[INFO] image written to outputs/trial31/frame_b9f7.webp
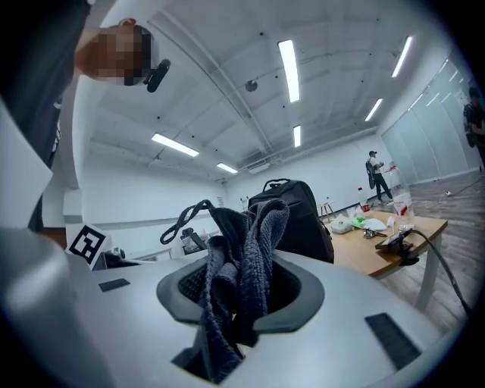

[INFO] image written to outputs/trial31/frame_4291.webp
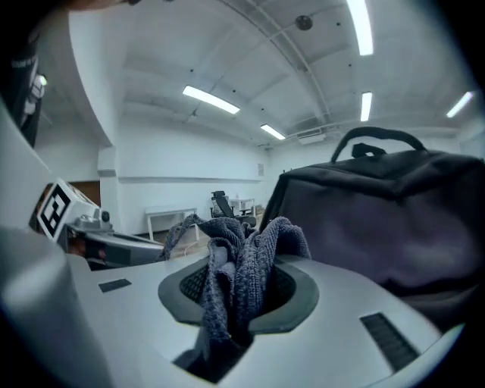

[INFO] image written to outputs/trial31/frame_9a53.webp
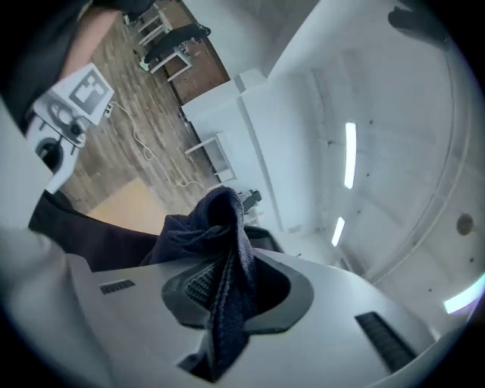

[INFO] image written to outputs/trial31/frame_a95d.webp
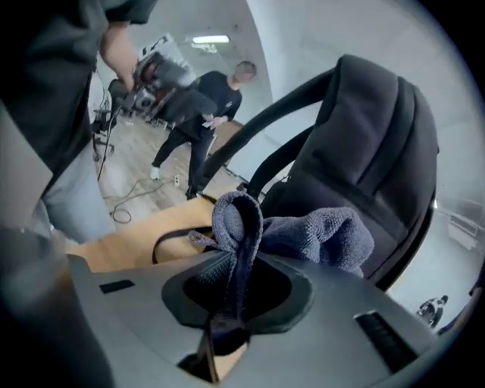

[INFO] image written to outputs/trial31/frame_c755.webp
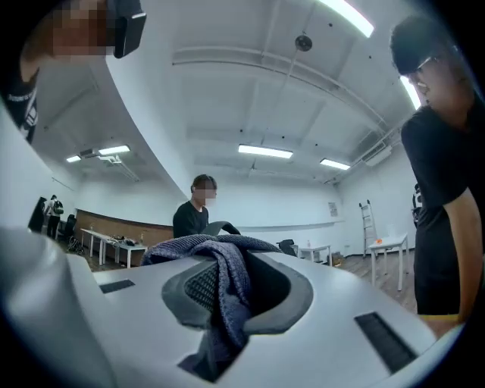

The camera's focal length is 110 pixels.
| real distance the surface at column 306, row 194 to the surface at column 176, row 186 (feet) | 13.2 |
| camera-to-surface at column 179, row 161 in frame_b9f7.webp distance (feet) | 11.9 |
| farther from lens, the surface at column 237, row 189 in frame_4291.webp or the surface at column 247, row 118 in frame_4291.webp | surface at column 237, row 189 in frame_4291.webp |
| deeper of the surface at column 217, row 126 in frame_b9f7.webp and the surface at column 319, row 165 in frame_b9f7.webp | surface at column 319, row 165 in frame_b9f7.webp |
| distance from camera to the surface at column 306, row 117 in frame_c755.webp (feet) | 6.9 |
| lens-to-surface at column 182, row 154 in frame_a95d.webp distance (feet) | 8.2 |
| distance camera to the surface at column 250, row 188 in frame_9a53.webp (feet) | 11.6 |
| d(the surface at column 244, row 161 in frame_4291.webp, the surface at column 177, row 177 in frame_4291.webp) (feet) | 8.5 |
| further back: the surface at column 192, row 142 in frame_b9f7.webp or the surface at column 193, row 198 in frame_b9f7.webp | surface at column 193, row 198 in frame_b9f7.webp |
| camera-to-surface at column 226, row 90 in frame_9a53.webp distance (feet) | 7.0 |
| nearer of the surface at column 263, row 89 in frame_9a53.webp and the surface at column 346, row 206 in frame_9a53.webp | surface at column 263, row 89 in frame_9a53.webp |
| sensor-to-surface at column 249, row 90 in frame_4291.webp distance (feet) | 7.2 |
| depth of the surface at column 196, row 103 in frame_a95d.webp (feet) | 0.6 |
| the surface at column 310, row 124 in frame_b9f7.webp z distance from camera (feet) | 12.3 |
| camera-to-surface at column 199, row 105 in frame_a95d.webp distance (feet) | 0.6 |
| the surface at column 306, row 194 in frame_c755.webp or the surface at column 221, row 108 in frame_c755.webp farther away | surface at column 306, row 194 in frame_c755.webp |
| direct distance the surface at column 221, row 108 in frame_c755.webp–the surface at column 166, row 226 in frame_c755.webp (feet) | 10.7 |
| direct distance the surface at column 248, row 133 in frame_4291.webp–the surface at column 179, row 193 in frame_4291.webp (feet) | 10.4 |
